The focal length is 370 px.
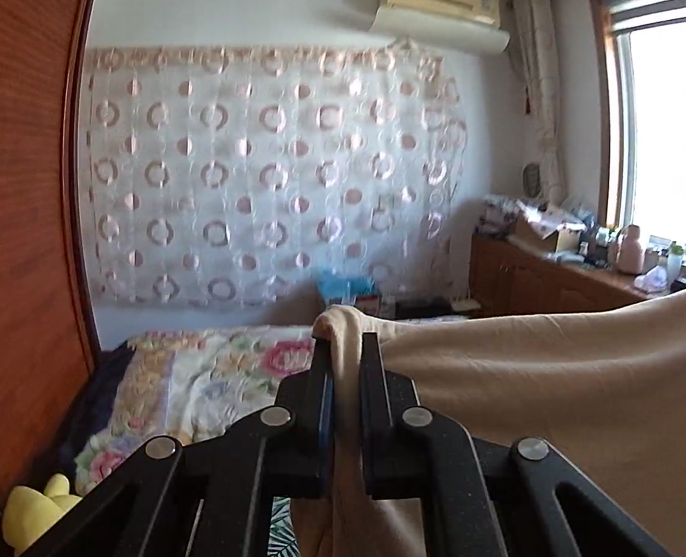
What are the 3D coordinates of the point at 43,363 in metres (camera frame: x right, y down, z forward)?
(-0.745, 0.226, 0.696)

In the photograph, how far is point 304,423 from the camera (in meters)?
0.079

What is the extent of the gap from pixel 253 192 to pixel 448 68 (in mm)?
1349

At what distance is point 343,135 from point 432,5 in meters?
0.934

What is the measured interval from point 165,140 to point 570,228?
209.8 centimetres

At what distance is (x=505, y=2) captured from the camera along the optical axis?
1.764 m

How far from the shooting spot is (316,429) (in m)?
0.077

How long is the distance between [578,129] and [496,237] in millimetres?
826

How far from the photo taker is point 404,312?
203.1 centimetres

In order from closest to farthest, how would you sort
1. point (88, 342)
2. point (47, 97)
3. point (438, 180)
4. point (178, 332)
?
point (47, 97) < point (88, 342) < point (178, 332) < point (438, 180)

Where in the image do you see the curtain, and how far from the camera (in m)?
(265, 184), 1.852 m

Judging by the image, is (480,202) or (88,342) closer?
(88,342)

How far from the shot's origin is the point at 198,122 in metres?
1.669

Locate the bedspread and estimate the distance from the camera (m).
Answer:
(216, 378), 1.049 m

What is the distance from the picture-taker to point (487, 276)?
2.129 m

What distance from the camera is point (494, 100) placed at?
202.1 cm

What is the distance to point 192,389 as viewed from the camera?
973 millimetres

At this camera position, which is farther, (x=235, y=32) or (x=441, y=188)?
(x=441, y=188)

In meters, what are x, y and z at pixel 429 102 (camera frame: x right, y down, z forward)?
(0.492, -0.996, 1.925)

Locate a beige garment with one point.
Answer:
[585, 378]
